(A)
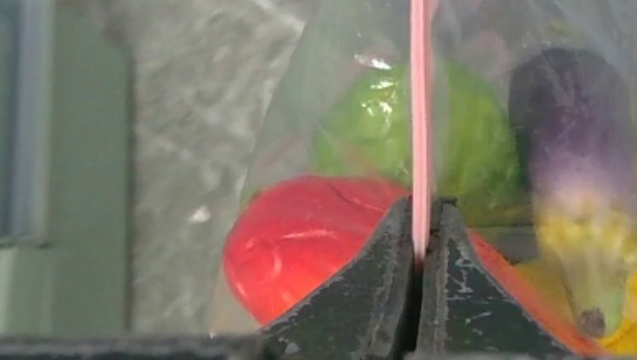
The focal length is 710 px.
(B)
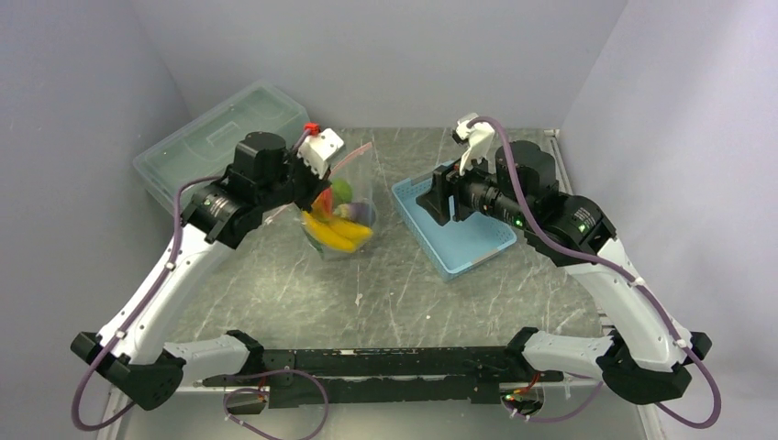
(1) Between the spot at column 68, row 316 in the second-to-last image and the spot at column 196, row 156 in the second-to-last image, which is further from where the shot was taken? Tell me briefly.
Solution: The spot at column 196, row 156 in the second-to-last image, by depth.
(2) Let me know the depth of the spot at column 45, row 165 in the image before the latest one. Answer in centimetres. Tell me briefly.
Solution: Its depth is about 44.8 centimetres.
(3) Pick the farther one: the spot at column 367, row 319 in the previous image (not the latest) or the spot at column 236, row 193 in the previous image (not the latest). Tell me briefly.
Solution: That would be the spot at column 236, row 193 in the previous image (not the latest).
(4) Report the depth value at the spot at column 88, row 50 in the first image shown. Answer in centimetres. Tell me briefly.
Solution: 51.1 centimetres from the camera.
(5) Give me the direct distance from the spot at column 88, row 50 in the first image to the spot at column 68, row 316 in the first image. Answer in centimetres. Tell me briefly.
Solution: It's about 17.7 centimetres.
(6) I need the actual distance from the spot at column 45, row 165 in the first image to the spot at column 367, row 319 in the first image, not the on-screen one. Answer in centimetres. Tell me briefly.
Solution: About 39.5 centimetres apart.
